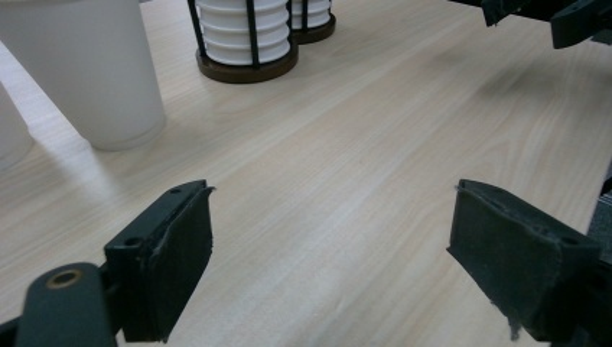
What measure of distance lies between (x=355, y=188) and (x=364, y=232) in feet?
0.11

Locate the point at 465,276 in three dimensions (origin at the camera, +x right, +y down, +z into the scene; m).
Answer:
(0.080, 0.051, 0.156)

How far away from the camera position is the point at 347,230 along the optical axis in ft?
0.58

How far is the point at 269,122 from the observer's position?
25.4 centimetres

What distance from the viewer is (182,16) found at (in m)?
0.45

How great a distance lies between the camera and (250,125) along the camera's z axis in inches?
9.87

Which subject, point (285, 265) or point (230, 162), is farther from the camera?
point (230, 162)

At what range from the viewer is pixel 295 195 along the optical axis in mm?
196

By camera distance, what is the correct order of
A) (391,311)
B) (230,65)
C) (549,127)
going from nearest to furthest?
(391,311) < (549,127) < (230,65)

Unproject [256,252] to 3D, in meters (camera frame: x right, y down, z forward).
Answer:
(-0.027, 0.042, 0.166)

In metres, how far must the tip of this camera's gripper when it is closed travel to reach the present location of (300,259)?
0.06

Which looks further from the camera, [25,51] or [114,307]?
[25,51]

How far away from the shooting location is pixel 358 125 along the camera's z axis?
0.25 meters

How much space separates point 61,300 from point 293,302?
106 mm

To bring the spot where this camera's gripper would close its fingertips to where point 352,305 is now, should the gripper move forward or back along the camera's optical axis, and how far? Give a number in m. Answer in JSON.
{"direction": "forward", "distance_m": 0.032}

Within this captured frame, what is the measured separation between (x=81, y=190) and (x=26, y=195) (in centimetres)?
3.2

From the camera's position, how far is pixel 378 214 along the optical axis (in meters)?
0.18

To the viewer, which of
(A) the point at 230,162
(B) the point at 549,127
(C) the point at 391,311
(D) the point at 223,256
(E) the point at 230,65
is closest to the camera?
(C) the point at 391,311

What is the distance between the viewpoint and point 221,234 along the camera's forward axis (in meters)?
0.17

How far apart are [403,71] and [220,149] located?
0.661 ft

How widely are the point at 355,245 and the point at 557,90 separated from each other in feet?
0.86

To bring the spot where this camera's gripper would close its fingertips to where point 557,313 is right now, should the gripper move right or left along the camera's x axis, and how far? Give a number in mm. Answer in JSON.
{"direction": "right", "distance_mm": 40}

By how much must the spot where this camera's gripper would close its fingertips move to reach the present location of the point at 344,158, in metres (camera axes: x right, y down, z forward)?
(0.017, -0.018, 0.108)

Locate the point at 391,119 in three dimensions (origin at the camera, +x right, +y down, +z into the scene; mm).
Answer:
(70, -44, 255)

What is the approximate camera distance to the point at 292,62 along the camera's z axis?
0.31m

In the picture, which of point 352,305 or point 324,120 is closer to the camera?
point 352,305

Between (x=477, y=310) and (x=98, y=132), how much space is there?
25.2 centimetres
